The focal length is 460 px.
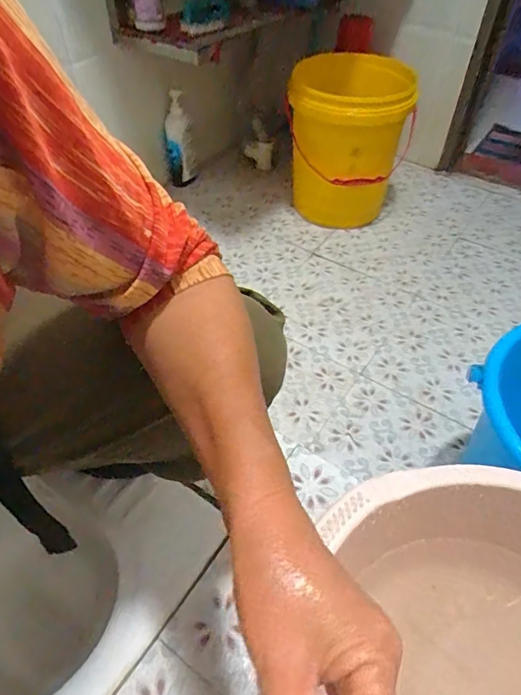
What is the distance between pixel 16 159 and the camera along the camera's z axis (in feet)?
0.66

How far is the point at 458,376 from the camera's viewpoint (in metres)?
0.97

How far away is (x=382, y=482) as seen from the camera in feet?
1.52

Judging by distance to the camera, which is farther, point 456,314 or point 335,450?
point 456,314

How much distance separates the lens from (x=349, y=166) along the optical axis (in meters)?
1.13

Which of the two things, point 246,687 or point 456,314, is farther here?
point 456,314

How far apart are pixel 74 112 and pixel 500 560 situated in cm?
59.0

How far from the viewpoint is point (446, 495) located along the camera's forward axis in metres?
0.47

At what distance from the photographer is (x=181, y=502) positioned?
64.9 cm

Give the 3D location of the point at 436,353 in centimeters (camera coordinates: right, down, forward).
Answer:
(38.9, 1.3, 100.9)

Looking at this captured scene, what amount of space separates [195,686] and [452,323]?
0.88m

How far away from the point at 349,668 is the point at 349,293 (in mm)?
1002

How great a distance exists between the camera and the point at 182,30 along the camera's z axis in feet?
3.53

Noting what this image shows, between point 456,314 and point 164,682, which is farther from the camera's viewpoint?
point 456,314

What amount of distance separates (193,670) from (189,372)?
0.41 metres

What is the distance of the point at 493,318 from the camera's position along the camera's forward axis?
1.08 metres

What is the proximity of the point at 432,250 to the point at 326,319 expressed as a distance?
0.41m

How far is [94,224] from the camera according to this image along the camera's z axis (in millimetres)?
255

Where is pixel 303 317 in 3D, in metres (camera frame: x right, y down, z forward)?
(0.103, -0.071, 1.090)

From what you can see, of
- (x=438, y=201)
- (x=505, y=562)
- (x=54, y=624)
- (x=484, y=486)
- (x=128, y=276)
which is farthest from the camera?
(x=438, y=201)

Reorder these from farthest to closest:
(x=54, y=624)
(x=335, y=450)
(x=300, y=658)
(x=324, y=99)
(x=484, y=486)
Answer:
(x=324, y=99)
(x=335, y=450)
(x=54, y=624)
(x=484, y=486)
(x=300, y=658)

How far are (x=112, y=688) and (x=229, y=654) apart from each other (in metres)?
0.13

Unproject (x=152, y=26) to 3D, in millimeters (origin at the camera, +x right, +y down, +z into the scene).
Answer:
(-251, -752, 1086)
